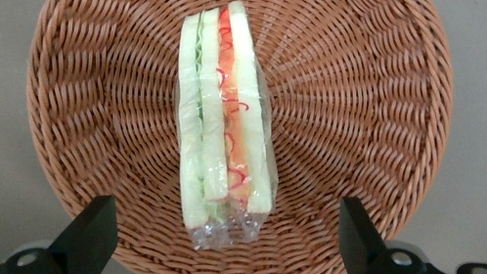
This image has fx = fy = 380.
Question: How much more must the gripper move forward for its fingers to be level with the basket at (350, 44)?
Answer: About 14.0 cm.

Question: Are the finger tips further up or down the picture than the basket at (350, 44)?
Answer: In the picture, the finger tips appear further down.

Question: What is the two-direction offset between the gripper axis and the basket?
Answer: About 8.4 cm to the right and 5.8 cm up.

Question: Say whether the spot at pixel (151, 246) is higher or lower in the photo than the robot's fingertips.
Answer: The spot at pixel (151, 246) is lower in the photo.

